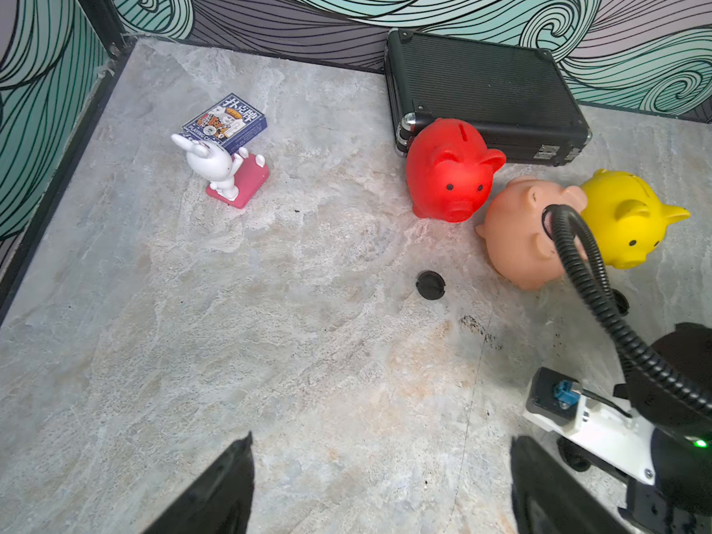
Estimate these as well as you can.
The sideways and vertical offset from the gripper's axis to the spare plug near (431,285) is 6.0 centimeters to the right and 9.6 centimeters down.
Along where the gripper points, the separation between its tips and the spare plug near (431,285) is 26.5 centimeters.
